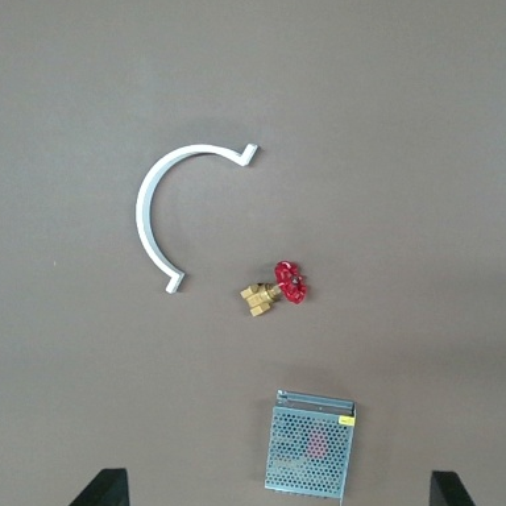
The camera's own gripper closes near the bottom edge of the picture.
Please say if the red-handled brass valve seen at (261, 294) is on the left or right of the tool.
left
By how much should the gripper move forward to bring its tips level with the red-handled brass valve seen at (261, 294) in cm?
44.3 centimeters
how much up/down does the arm need to go, in the gripper's own frame, to face the red-handled brass valve seen at (261, 294) straight on
Answer in cm.
3.7 centimeters up
